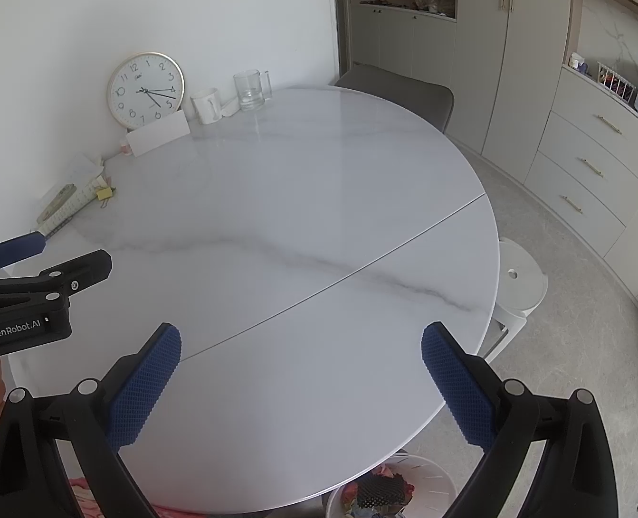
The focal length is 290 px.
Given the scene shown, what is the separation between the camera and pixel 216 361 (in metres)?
0.364

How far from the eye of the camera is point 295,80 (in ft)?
3.144

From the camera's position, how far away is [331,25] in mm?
859

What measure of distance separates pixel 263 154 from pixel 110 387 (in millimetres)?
663

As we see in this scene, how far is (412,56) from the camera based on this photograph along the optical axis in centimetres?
184.3

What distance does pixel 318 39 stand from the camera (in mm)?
878

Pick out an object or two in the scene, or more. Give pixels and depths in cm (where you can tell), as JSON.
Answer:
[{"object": "white stool", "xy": [521, 280], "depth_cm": 76.7}, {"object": "white waste bin", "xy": [434, 515]}]

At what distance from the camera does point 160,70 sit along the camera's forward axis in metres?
0.643

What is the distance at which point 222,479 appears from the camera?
26.5cm

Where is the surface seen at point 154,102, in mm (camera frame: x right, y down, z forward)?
(-497, -472, 693)

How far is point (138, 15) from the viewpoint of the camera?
489mm

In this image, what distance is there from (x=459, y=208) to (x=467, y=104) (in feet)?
5.742

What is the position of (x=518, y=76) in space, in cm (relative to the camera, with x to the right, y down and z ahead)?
(126.1, -108.8, 121.8)

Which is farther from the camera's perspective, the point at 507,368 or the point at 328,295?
the point at 507,368

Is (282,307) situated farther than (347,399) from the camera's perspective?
Yes

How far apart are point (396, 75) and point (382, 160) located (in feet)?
1.476

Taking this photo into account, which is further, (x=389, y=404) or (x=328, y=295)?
(x=328, y=295)

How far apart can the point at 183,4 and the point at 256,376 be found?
0.963 meters
